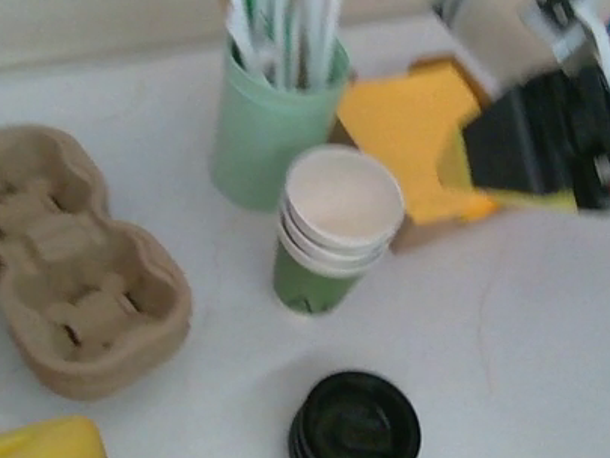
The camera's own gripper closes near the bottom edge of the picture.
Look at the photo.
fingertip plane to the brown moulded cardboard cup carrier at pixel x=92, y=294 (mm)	293
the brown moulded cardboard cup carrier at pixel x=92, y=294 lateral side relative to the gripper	left
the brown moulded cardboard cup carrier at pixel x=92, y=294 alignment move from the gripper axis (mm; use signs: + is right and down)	[-219, 158]
